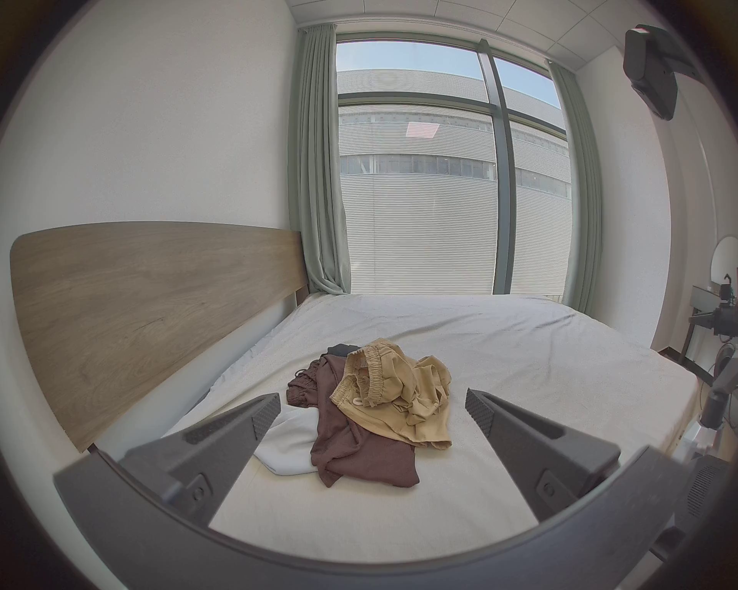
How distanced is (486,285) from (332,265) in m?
1.313

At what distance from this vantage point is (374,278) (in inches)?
62.51

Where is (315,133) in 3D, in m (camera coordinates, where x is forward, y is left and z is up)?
(1.147, 0.377, 1.150)

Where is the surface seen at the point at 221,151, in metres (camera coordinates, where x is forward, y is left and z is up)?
(0.571, 0.592, 0.576)

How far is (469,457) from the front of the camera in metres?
0.296

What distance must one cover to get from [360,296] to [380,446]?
1.129m

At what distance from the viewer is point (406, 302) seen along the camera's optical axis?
1.287m

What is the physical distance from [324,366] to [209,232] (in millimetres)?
581

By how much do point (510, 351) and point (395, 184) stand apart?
1.361 meters

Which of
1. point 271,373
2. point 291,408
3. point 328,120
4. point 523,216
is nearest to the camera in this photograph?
point 291,408

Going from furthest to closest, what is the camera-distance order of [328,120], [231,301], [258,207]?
[328,120]
[258,207]
[231,301]

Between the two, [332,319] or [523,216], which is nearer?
[332,319]

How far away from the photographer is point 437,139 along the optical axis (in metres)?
1.297

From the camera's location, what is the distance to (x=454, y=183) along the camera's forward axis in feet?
4.549

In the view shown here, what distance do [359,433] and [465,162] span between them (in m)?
1.865

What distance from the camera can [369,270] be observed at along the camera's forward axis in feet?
5.162

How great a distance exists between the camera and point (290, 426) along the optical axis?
327 millimetres

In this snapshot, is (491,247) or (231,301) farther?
(491,247)

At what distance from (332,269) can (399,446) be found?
1.247 metres

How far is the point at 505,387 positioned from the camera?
474mm

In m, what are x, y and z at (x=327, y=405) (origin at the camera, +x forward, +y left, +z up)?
(0.387, 0.088, -0.237)

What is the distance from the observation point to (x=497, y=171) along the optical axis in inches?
52.31

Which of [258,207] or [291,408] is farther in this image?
[258,207]
